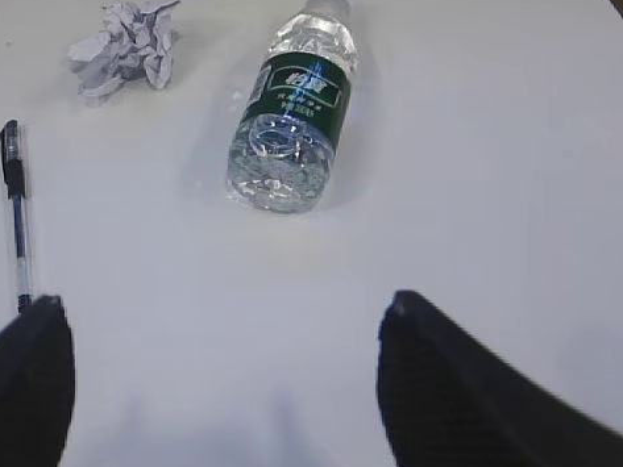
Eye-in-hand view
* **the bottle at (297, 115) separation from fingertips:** 254mm
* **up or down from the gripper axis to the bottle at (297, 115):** down
